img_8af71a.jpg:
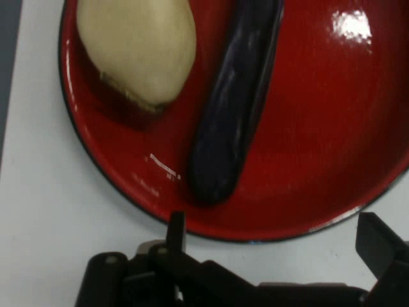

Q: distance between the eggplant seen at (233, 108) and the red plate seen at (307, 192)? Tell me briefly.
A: Close to 3.1 inches.
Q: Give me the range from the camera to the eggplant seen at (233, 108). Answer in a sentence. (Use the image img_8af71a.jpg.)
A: It's about 9.5 inches away.
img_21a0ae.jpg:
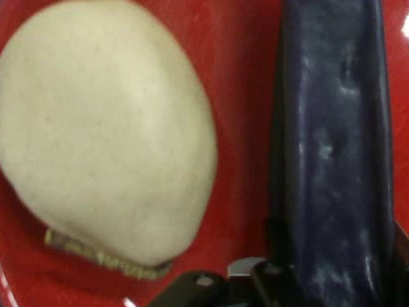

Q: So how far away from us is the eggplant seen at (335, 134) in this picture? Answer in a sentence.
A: That's 6.3 inches.
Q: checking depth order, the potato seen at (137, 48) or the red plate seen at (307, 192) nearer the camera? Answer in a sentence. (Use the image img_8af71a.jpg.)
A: The potato is closer.
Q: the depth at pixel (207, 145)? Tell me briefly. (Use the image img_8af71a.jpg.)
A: Roughly 9.6 inches from the viewpoint.
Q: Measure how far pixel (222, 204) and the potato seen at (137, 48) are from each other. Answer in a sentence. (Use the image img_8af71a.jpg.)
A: It comes to 4.6 inches.
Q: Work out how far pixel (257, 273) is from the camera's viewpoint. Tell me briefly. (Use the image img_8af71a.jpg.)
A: Depth: 10.8 inches.
